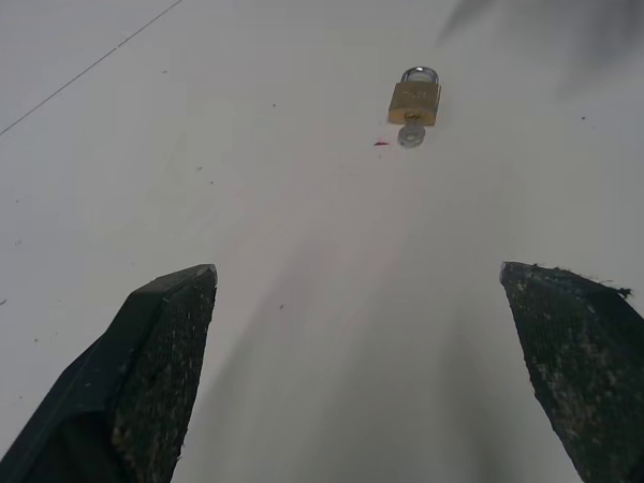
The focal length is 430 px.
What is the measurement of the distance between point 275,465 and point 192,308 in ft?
0.212

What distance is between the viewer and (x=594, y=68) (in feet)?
0.745

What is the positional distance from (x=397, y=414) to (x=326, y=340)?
35 millimetres

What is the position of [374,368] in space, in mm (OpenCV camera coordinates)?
(18, 43, 143)

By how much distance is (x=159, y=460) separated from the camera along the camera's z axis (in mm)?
69

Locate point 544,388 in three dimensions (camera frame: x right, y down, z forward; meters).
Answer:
(0.044, 0.029, 0.084)

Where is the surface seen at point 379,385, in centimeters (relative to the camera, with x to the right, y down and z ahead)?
(1.9, 4.8, 13.9)

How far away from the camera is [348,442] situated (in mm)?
129

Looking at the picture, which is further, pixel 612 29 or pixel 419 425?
pixel 612 29

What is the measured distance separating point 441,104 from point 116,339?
8.06 inches

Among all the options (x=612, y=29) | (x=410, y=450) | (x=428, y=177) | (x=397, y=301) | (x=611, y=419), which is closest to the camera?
(x=611, y=419)

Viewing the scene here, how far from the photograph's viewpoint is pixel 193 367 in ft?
0.284

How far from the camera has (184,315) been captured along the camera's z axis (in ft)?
0.268

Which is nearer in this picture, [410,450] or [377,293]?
[410,450]

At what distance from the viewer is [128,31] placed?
31.8cm

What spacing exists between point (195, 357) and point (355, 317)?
78mm

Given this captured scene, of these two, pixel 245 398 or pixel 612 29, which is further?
pixel 612 29

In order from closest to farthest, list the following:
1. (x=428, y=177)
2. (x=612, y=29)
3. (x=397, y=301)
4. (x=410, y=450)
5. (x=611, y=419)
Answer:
(x=611, y=419)
(x=410, y=450)
(x=397, y=301)
(x=428, y=177)
(x=612, y=29)

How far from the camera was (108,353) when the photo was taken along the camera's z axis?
0.063 m

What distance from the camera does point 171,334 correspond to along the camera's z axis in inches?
2.93

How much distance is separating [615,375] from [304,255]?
0.124 m

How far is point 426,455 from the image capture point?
122mm

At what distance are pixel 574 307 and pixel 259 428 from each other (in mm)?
98
